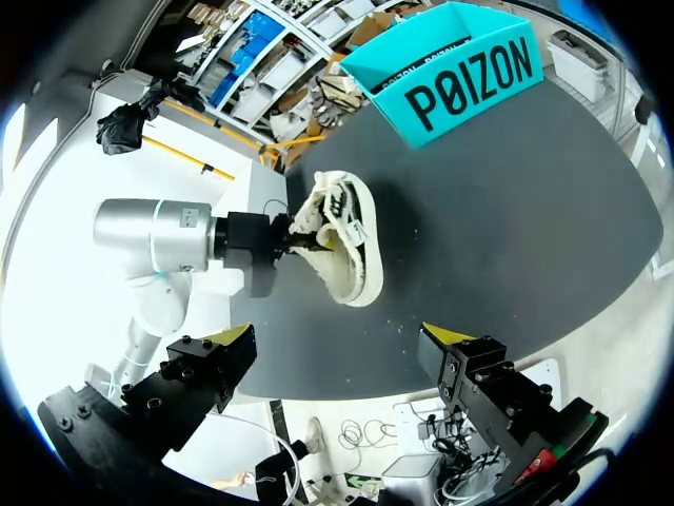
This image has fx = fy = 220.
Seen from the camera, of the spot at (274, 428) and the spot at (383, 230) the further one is the spot at (274, 428).
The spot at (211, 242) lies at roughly 0.25 meters from the camera.
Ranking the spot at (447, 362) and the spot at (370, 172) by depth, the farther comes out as the spot at (370, 172).
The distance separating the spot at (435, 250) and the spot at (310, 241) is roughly 0.20 meters.
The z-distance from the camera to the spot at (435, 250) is 0.33 meters.
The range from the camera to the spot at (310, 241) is 0.34 meters.
